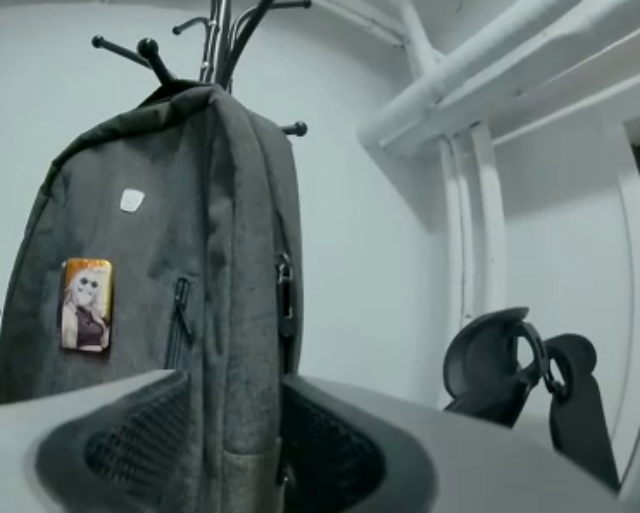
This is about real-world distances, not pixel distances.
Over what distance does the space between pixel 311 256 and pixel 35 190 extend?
3.960 ft

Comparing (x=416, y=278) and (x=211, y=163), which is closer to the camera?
(x=211, y=163)

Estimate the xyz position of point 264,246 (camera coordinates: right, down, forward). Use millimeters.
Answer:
(-27, -5, 127)

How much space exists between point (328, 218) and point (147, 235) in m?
1.116

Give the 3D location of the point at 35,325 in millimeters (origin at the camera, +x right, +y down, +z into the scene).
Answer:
(-268, 75, 151)

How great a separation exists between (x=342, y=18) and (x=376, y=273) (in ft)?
5.377

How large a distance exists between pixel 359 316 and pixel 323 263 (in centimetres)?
32.5

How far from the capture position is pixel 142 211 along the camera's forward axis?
17.8 centimetres

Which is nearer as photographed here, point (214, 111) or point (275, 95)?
point (214, 111)

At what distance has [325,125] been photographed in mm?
1329

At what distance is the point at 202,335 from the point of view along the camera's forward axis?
14.3 centimetres

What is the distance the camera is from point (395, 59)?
161.0 cm

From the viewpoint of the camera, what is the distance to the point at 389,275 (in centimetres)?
142.9

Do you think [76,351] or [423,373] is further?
[423,373]

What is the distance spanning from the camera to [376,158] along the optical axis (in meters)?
1.498

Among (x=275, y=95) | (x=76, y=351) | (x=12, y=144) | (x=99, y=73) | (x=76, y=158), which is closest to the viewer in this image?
(x=76, y=351)

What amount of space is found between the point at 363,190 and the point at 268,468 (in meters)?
1.393

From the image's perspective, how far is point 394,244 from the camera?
1477 millimetres

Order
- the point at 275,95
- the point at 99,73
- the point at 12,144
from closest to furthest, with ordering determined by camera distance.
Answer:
the point at 12,144 < the point at 99,73 < the point at 275,95

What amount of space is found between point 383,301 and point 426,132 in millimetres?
900

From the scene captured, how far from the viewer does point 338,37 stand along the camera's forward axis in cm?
150.3

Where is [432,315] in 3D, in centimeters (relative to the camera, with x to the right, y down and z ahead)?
(67.6, 34.4, 158.4)

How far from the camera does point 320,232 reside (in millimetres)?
1231
